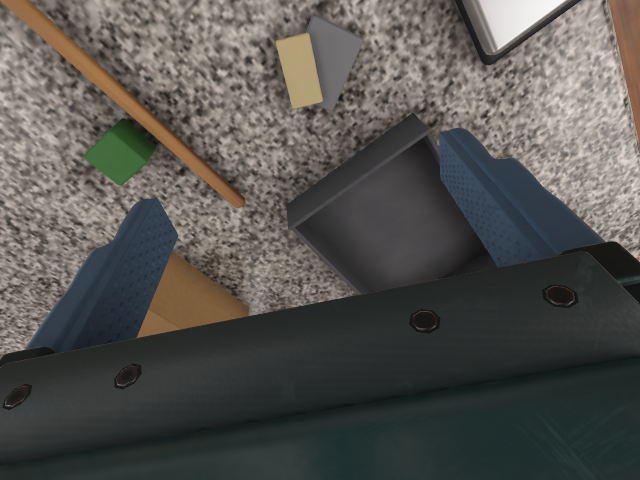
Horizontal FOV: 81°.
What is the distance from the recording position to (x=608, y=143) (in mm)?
434

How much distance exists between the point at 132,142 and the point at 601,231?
583 millimetres

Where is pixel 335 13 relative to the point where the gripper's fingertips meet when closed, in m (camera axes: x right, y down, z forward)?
(0.022, -0.177, 0.179)

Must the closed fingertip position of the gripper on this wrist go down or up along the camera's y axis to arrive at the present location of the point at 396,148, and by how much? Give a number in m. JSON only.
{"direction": "up", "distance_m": 0.066}

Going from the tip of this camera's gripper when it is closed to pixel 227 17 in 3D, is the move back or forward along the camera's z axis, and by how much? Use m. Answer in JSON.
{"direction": "forward", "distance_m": 0.173}

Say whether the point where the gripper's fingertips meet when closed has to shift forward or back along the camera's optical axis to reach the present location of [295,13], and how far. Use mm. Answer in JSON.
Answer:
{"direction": "forward", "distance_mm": 176}

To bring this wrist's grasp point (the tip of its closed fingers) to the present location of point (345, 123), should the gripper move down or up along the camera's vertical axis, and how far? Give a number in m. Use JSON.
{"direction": "up", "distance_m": 0.099}

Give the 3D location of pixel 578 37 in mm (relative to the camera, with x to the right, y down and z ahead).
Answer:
(248, -195, 363)

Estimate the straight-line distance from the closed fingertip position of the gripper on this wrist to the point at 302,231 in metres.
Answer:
0.27

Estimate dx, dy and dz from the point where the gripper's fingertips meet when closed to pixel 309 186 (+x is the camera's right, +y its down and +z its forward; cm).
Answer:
(-0.4, -3.9, 27.5)

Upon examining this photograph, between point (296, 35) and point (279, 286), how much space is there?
0.30 m

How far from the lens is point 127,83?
34.6 centimetres

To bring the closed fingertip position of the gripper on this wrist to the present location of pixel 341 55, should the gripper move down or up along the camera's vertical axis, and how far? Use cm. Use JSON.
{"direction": "up", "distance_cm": 14.6}

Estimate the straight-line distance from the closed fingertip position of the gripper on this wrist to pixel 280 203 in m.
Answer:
0.29

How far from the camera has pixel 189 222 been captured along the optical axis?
1.436ft

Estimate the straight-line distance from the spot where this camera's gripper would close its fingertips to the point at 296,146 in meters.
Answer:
0.26

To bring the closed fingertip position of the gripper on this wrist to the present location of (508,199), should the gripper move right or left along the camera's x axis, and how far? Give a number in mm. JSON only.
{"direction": "right", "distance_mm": 58}

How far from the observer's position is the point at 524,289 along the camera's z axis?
60 millimetres

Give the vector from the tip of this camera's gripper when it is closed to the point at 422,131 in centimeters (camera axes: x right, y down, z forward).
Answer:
(10.4, -8.0, 20.1)
